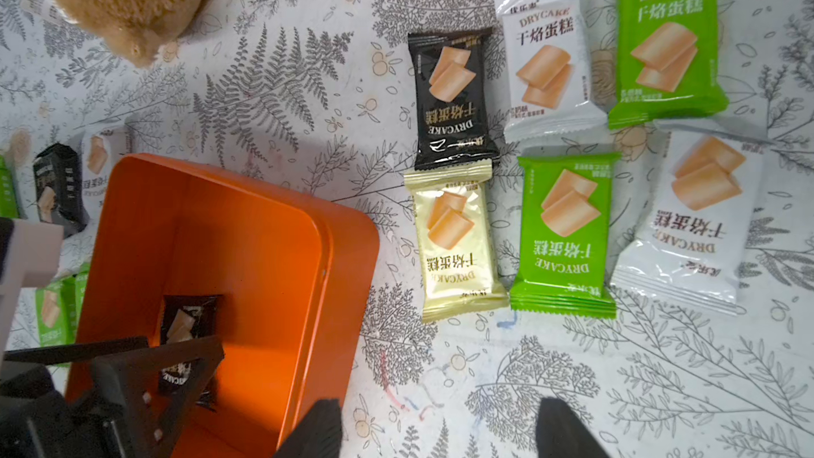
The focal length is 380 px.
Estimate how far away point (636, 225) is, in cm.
20.3
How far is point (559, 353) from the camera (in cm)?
21.2
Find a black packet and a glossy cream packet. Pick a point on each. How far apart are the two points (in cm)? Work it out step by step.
Black packet: at (453, 124), depth ≈ 22.4 cm
Glossy cream packet: at (464, 286), depth ≈ 21.8 cm
Difference in the image plane ≈ 8.8 cm
Depth difference = 22.4 − 21.8 = 0.6 cm
Total distance = √(difference in the image plane² + depth difference²) = √(8.8² + 0.6²) = 8.8 cm
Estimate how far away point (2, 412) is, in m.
0.174
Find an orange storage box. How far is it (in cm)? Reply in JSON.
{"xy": [201, 230], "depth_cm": 30.6}
